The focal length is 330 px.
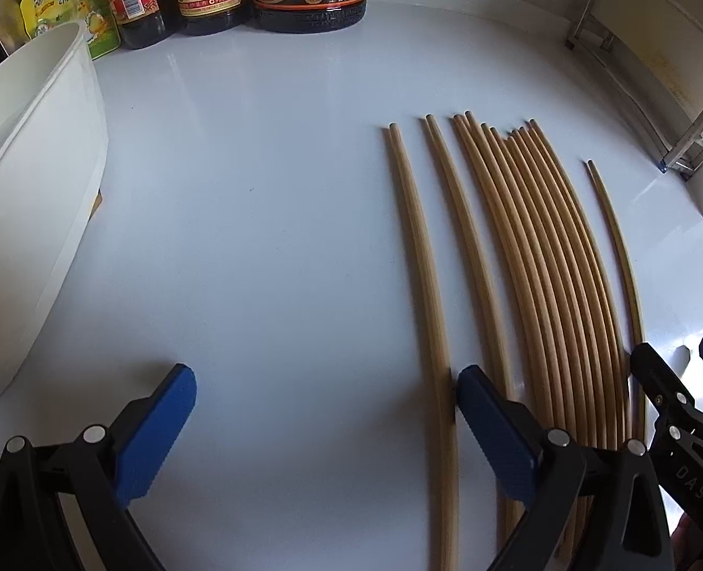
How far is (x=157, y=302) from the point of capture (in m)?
0.12

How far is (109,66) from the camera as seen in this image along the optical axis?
19.0 cm

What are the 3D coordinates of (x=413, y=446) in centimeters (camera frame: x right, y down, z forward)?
(2.4, 5.9, 10.7)

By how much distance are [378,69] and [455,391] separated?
200 millimetres

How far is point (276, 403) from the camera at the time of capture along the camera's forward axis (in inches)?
4.30

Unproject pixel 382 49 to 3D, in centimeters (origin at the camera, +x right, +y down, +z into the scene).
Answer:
(2.7, -17.8, 19.7)

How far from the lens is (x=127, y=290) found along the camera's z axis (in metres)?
0.12

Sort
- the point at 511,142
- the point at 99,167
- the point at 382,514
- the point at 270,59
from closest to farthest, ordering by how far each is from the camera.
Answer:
1. the point at 382,514
2. the point at 99,167
3. the point at 511,142
4. the point at 270,59

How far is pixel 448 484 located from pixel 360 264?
0.311 ft

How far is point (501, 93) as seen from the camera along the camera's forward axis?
0.620 feet

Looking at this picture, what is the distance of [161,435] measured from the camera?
0.07m

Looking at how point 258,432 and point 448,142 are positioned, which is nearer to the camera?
point 258,432

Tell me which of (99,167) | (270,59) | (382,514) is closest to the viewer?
(382,514)

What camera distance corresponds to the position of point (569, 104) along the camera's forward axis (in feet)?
0.66

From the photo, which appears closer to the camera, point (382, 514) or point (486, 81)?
point (382, 514)

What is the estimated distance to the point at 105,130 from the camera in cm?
13.2

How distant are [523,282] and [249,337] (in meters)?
0.12

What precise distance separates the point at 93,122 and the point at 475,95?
0.766ft

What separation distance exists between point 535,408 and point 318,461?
9.1cm

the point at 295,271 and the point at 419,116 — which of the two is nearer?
the point at 295,271

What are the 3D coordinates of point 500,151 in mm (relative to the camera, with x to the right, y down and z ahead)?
(86, -75, 158)

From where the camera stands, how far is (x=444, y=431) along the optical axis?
10.9 centimetres

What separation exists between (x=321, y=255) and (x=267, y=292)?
0.03 meters
